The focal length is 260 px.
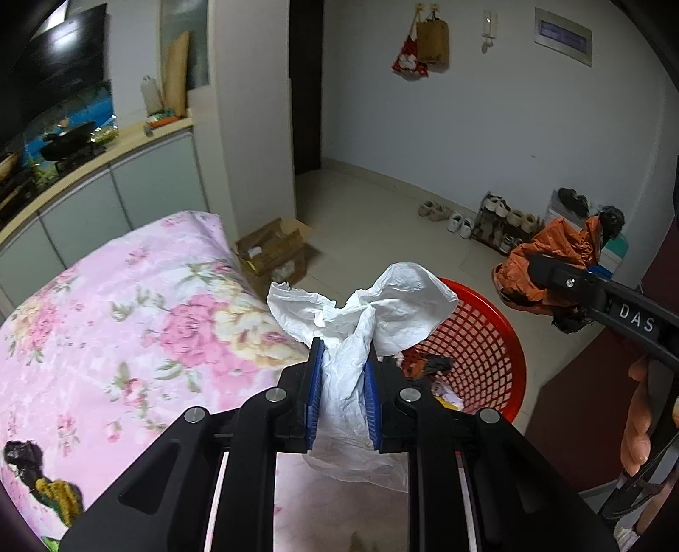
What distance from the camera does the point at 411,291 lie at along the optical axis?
11.0cm

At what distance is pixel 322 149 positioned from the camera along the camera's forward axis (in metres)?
2.241

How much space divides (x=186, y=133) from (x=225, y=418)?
3.793ft

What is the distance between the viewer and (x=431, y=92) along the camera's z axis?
4.398 feet

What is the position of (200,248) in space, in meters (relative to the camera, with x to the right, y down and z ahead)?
(-0.182, -0.044, 0.309)

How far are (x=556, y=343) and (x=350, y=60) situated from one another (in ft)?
7.684

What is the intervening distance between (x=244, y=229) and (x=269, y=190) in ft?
0.636

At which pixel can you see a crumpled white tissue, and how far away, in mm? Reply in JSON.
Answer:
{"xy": [361, 314], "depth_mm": 111}

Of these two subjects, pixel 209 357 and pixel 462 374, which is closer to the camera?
pixel 209 357

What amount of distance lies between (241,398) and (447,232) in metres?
1.657

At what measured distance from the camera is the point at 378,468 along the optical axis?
0.083 m

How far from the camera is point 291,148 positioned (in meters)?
0.985

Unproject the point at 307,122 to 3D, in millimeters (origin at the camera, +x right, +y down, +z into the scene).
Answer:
(-267, -1364, 1931)

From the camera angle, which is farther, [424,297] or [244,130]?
[244,130]

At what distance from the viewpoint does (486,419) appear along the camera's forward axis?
0.061 meters

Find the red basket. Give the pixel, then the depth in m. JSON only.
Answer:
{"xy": [501, 340], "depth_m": 0.259}

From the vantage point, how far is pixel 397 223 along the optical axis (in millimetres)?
1626

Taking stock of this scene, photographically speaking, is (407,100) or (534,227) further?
(407,100)

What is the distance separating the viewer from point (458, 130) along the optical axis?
1.399 metres
